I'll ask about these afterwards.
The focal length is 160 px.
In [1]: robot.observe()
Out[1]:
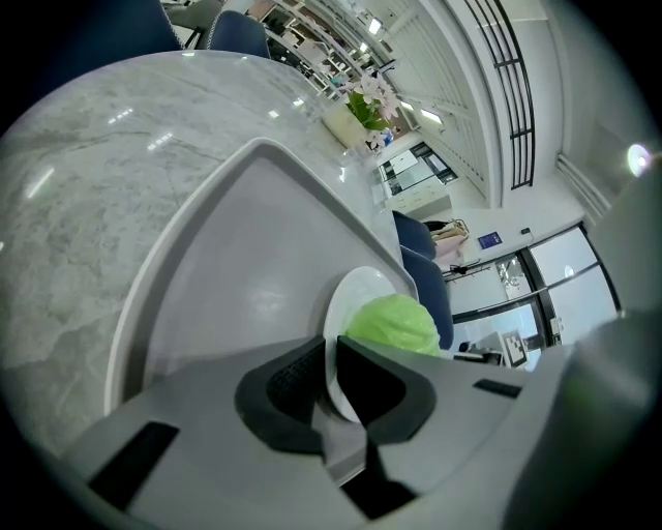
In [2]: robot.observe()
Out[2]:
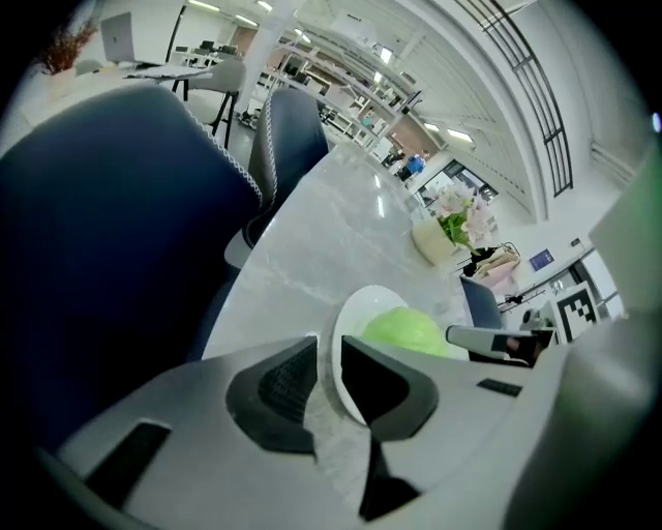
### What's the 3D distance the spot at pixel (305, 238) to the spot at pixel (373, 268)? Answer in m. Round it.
It's about 0.1 m.

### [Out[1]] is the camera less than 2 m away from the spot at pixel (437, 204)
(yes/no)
no

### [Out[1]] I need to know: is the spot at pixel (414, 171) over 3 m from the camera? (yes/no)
yes

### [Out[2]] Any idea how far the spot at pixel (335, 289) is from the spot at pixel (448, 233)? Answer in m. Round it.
Around 0.3 m.

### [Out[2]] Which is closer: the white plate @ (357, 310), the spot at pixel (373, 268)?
The white plate @ (357, 310), by the look of it.

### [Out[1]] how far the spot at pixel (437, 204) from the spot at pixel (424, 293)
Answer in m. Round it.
Approximately 4.0 m.

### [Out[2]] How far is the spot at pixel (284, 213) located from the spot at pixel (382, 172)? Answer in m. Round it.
I'd say 0.6 m.

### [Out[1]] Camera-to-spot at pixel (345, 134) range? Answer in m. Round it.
Roughly 0.4 m from the viewpoint.

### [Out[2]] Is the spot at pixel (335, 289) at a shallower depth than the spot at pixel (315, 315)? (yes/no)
no

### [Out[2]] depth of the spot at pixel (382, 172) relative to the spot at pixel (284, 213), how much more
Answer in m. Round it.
Roughly 0.4 m farther from the camera.

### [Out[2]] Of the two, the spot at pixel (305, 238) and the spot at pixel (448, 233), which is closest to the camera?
The spot at pixel (305, 238) is closer.

